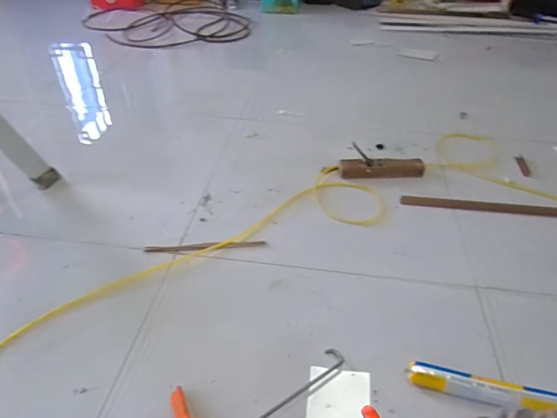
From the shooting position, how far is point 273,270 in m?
1.05

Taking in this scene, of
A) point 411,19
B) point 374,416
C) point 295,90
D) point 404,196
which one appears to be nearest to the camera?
point 374,416

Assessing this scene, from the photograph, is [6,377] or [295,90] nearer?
[6,377]

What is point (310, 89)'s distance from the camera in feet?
6.22

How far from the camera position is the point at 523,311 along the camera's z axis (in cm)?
93.0

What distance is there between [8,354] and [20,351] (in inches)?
0.88

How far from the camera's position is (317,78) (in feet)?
6.33

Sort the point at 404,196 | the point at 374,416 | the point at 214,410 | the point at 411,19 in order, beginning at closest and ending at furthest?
1. the point at 374,416
2. the point at 214,410
3. the point at 404,196
4. the point at 411,19

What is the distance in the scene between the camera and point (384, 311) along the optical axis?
0.91 metres

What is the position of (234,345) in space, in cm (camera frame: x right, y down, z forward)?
(-9.6, 29.6, 88.8)

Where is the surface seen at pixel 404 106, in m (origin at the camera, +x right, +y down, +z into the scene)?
(0.549, -0.447, 1.787)

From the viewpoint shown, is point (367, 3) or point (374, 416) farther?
point (367, 3)

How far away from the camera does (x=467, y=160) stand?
1.48 m

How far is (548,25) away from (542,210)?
1565 mm

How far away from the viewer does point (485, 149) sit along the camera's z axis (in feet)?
4.77

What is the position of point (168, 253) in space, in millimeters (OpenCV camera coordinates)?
(-294, 119, 1095)

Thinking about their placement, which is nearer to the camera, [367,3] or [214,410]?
[214,410]

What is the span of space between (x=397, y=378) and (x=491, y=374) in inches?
8.17

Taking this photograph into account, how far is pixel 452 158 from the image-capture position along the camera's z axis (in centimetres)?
152.7

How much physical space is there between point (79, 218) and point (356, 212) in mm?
833

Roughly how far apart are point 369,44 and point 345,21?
317 millimetres

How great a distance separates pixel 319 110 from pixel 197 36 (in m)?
0.87

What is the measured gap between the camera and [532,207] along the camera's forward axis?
1.17m
